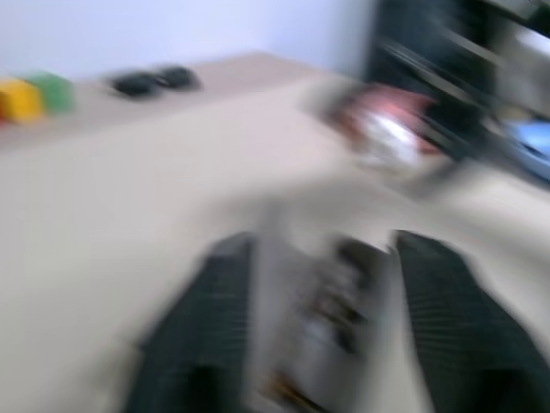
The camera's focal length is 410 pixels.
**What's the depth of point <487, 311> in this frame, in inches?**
It's 2.7in away.

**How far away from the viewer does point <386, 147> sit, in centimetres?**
44.8cm from the camera.

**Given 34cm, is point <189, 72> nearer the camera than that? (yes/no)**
no

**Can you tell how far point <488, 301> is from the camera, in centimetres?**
Looks like 7.1cm.

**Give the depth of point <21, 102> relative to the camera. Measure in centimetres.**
It's roughly 48.8cm from the lens.

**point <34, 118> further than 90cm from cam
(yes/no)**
no

